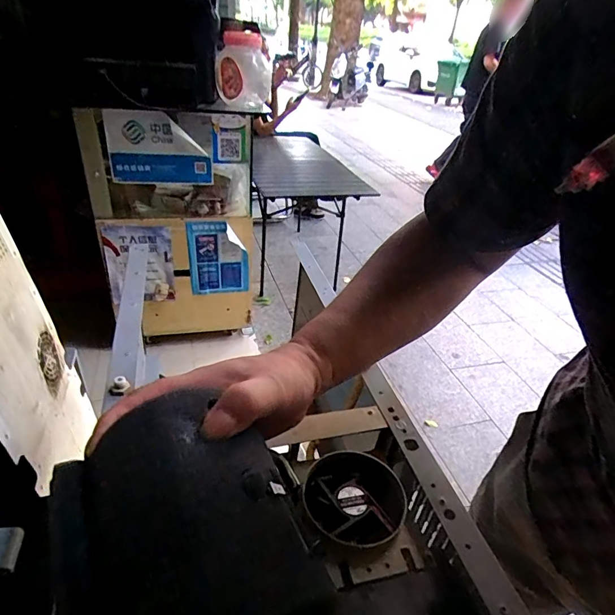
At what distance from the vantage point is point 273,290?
7.367 feet

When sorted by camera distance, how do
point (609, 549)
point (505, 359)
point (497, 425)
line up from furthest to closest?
point (505, 359), point (497, 425), point (609, 549)

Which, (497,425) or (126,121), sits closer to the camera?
(126,121)

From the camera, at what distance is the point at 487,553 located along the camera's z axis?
13.32 inches

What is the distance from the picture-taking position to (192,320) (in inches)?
61.66

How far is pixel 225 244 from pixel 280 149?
1265mm

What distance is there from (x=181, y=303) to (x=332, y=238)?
5.102 ft

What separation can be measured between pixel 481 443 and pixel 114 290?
4.627 feet

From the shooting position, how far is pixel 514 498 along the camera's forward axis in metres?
0.577

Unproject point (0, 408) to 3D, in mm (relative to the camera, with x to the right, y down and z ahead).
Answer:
(-459, 152, 625)

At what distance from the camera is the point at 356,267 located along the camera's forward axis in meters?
2.666

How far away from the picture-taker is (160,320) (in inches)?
59.75

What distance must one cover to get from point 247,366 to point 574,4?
12.96 inches

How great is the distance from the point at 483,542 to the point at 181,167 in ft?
4.099

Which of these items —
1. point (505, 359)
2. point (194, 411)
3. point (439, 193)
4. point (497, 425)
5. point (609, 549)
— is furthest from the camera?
point (505, 359)

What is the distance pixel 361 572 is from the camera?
1.073 ft

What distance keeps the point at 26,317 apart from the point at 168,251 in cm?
68.0

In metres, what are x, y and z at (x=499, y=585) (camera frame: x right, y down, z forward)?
(0.149, 0.216, 0.324)

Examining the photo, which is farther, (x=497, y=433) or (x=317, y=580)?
(x=497, y=433)

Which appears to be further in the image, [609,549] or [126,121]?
[126,121]

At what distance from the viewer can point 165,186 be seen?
1324 mm

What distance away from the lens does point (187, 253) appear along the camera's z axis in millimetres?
1426

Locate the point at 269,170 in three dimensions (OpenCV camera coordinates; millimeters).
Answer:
(-175, -629, 1920)
